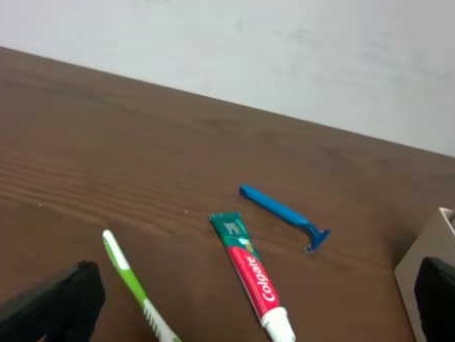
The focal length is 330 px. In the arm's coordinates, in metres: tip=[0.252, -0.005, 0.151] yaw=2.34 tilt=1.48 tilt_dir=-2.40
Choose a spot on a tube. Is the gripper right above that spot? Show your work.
Tube: at (226, 221)
Going straight down, the gripper lands: below the picture
Gap right in the picture ≈ 0.017 m
Gap up in the picture ≈ 0.188 m
Picture right, in the arm's axes = (cos(yaw), sin(yaw)) = (cos(2.34), sin(2.34)) = (-0.696, 0.718)
Picture up, in the arm's axes = (-sin(yaw), cos(yaw)) = (-0.718, -0.696)
Move = gap right × picture right + gap up × picture up = 0.017 × (-0.696, 0.718) + 0.188 × (-0.718, -0.696) = (-0.147, -0.119) m
Goal = tip + move = (0.252, -0.005) + (-0.147, -0.119) = (0.105, -0.124) m
Length of the move = √((-0.147)² + (-0.119)²) = 0.189 m
Lined up (within 0.02 m)? 0.189 ≥ 0.02, so no
